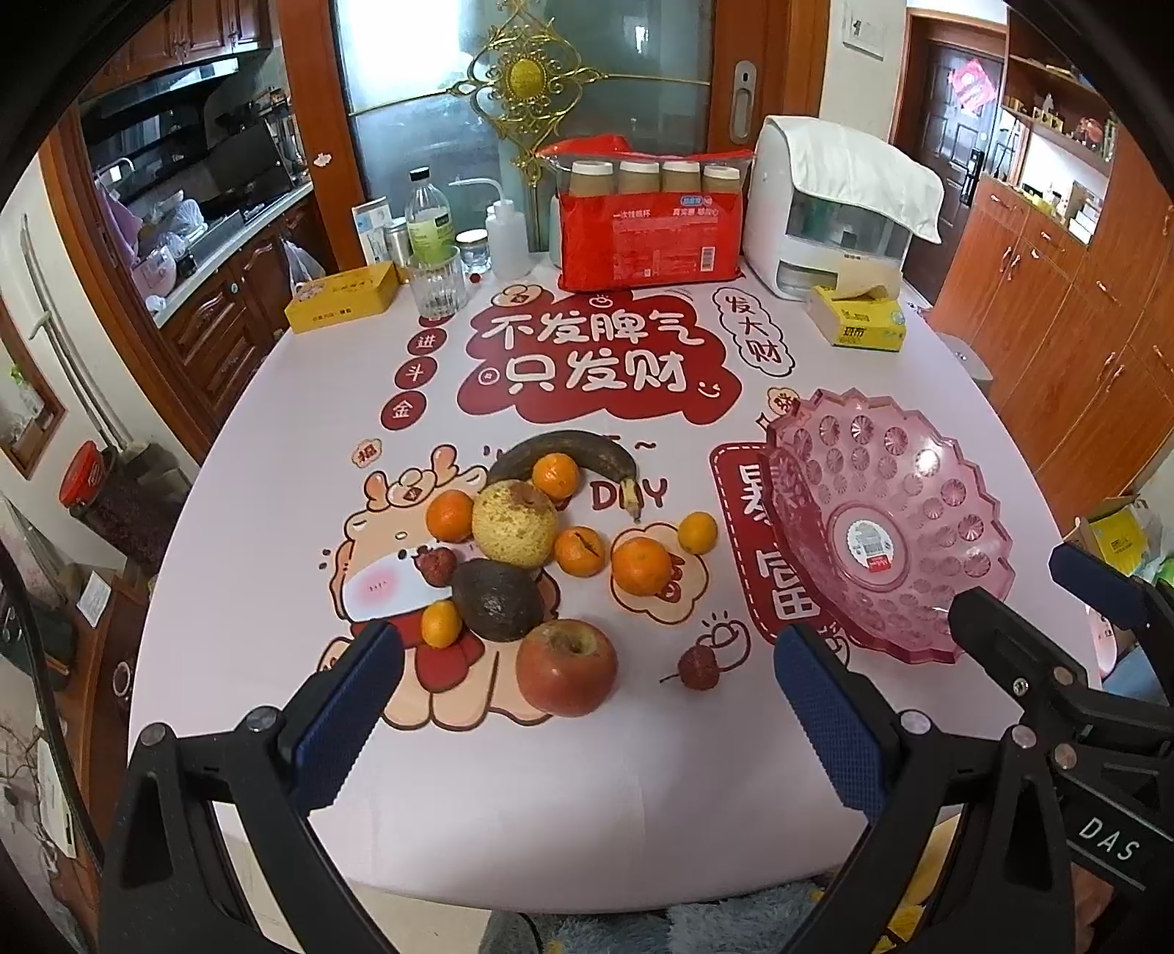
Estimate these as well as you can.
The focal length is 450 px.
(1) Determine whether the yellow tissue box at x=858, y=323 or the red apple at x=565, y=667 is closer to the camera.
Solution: red apple
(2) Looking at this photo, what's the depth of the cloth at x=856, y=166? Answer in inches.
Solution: 16.1
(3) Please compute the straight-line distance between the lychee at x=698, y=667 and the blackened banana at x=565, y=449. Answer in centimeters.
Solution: 21.9
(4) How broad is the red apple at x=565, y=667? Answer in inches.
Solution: 2.6
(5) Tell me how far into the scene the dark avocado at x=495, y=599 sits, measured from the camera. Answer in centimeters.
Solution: 30.4
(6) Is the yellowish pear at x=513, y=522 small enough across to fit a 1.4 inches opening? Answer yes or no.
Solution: No.
